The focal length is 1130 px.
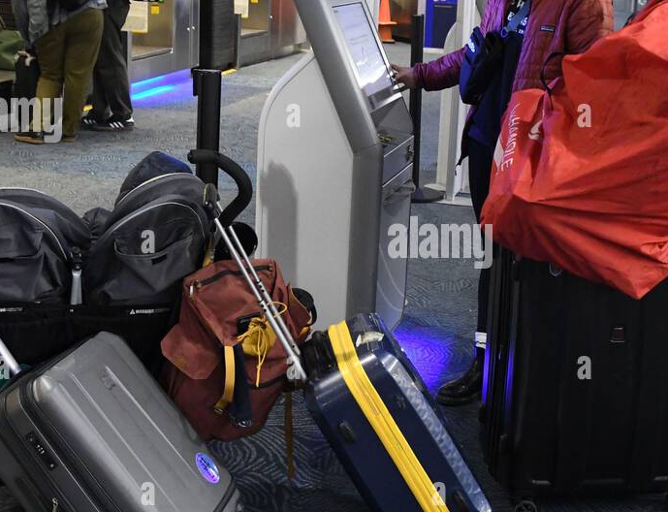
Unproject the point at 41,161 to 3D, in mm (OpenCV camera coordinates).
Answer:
(-1674, -541, 6708)

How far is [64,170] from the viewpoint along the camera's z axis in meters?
6.49

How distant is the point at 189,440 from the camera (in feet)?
8.09

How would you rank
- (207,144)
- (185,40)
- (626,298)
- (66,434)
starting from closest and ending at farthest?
(66,434) < (626,298) < (207,144) < (185,40)

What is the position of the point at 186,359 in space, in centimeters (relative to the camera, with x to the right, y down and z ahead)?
(-32, 23, 253)

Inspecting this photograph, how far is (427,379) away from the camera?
11.7ft

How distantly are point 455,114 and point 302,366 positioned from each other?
3.54 metres

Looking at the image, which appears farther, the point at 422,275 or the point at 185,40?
the point at 185,40

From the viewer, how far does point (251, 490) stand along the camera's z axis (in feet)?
9.33

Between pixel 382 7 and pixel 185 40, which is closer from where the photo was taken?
pixel 185 40

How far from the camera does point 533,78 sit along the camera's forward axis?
3.03 meters

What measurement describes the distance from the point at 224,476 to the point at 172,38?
861 cm

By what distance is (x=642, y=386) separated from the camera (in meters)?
2.62

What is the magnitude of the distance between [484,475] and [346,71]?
119 centimetres

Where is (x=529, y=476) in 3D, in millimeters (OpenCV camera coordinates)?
(470, 530, 2675)

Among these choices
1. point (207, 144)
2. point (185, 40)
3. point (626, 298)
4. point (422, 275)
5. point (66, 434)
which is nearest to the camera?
point (66, 434)

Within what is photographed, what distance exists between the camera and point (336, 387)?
7.72 ft

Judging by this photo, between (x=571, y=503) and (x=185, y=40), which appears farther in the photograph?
(x=185, y=40)

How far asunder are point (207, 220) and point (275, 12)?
1072 centimetres

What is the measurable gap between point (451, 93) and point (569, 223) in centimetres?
346

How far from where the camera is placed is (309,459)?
3.03 m

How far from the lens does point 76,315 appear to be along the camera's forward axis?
2588 mm

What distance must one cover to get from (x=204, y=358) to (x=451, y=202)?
3.83m
